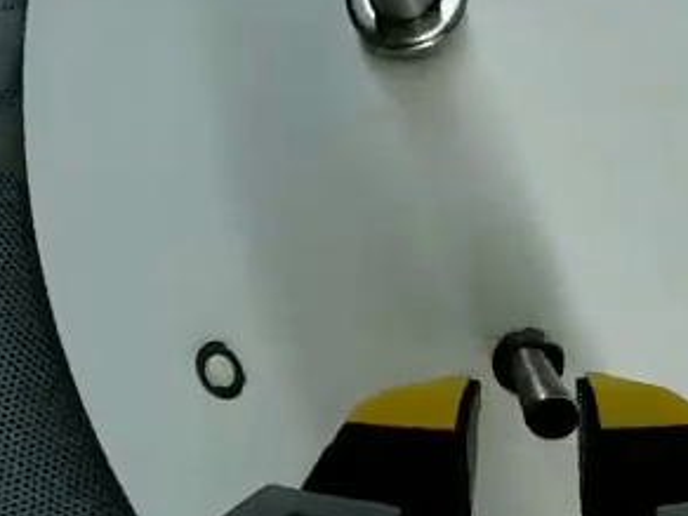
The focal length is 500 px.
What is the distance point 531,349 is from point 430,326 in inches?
1.19

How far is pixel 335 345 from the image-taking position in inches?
5.97

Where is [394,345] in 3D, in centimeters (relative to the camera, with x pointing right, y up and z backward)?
(1.4, -2.6, -14.7)

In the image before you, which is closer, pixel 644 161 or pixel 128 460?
pixel 644 161

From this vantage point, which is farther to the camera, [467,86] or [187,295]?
[187,295]

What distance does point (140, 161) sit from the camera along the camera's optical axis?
6.82 inches

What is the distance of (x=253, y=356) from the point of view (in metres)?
0.16

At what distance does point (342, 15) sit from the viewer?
5.98 inches

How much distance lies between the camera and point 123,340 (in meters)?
0.17

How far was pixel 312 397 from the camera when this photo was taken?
0.506 ft

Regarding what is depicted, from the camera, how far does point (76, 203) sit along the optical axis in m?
0.18

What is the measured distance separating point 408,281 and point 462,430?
0.06 m

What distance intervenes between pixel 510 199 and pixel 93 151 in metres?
0.16

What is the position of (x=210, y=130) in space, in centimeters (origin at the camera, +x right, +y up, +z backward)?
(-4.7, 4.1, -16.4)

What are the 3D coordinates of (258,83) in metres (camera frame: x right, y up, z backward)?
(-0.031, 0.056, -0.160)

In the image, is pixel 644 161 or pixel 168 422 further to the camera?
pixel 168 422

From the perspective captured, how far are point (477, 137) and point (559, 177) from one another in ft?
0.09

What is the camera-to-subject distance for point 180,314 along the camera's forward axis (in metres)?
0.17

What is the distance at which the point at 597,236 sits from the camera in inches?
5.13

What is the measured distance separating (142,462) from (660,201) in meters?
0.21

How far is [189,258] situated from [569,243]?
0.12 m
